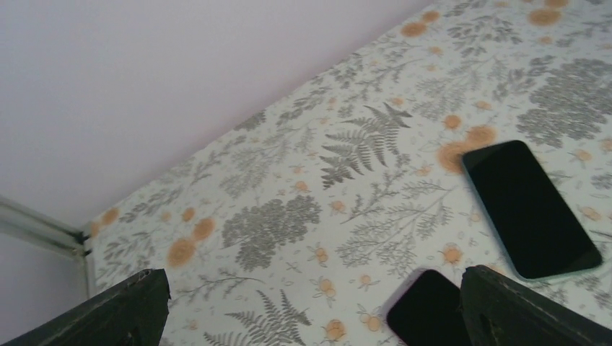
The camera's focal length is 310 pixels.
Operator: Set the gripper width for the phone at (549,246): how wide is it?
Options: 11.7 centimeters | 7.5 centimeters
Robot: 7.5 centimeters
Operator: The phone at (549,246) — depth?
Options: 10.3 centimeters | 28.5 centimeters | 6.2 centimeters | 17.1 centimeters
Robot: 28.5 centimeters
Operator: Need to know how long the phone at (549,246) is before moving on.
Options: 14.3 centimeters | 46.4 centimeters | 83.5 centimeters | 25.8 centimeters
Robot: 14.3 centimeters
